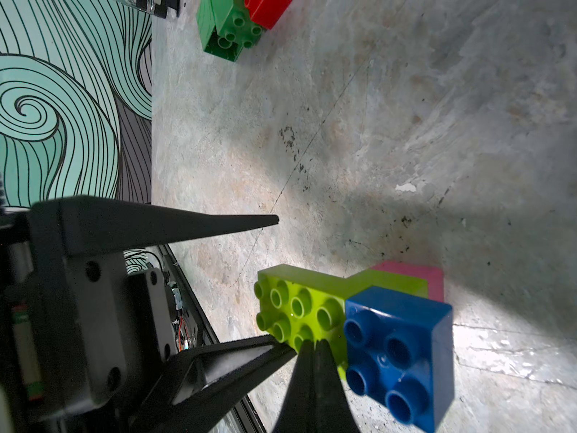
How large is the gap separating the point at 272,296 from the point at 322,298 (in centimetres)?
3.1

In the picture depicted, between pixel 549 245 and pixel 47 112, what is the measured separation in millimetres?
717

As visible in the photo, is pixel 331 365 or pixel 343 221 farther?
pixel 343 221

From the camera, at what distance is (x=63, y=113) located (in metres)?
0.512

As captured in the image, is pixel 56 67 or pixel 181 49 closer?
pixel 181 49

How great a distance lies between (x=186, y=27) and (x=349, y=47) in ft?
0.934

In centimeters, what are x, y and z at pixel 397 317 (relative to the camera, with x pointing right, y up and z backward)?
(3.3, -2.9, -7.1)

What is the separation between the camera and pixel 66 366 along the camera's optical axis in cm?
8.6

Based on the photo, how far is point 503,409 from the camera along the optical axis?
0.099 m

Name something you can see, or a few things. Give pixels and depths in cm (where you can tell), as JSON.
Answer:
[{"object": "red brick", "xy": [268, 11]}, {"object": "green brick", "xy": [227, 30], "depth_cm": 20.2}]

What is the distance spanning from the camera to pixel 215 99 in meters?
0.282

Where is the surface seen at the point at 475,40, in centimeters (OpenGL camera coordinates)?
(8.0, 7.0, -9.6)

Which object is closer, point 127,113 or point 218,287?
point 218,287

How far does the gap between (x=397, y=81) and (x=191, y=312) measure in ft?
1.304

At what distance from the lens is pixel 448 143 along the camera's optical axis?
0.107m

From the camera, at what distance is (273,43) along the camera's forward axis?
19.8 cm

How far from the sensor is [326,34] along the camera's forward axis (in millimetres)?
156

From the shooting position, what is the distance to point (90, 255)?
0.093 m
